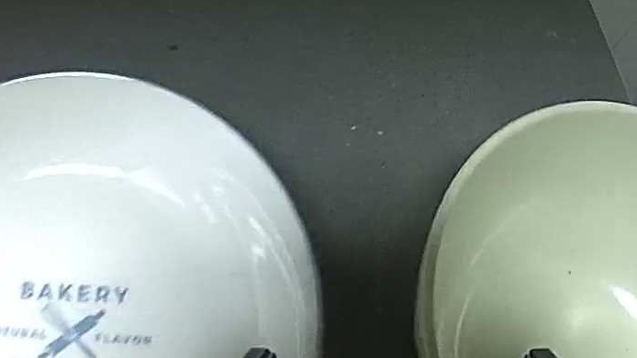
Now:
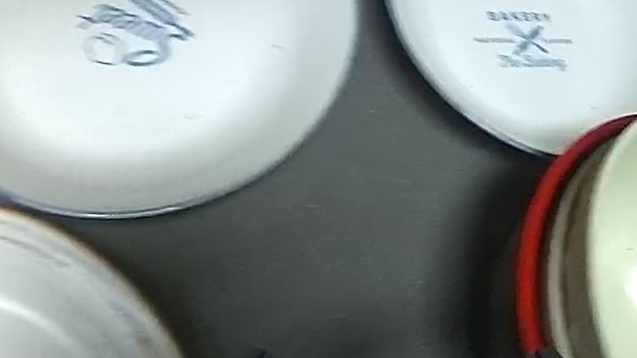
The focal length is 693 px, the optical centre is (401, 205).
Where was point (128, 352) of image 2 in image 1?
out of view
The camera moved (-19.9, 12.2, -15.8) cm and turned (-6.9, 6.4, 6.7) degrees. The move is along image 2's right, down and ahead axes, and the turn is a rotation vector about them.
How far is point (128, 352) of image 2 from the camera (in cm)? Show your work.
Match in image 1: out of view, so can't triangulate
Estimated depth ≈ 23.1 cm
